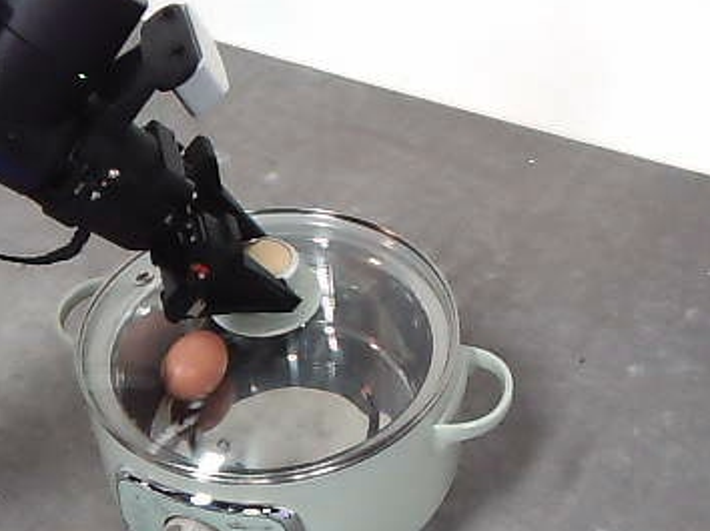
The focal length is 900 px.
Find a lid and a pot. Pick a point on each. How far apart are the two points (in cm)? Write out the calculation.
Lid: pixel (315, 397), depth ≈ 65.9 cm
Pot: pixel (287, 481), depth ≈ 48.8 cm
Offset across the image ≈ 4.6 cm
Depth offset = 65.9 - 48.8 = 17.1 cm
Distance = √(offset across the image² + depth offset²) = √(4.6² + 17.1²) = 17.7 cm
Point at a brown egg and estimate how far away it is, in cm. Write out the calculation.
Location: (195, 363)
Opposite edges: (194, 331), (194, 399)
Span in the image = 399 - 331 = 68 px
Real span ≈ 4.7 cm
Distance from the camera = focal length · real span / span in the image = 900 · 4.7 / 68 = 62.2 cm
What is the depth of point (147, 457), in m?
0.506
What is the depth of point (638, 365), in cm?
70.3
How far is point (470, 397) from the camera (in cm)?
64.5
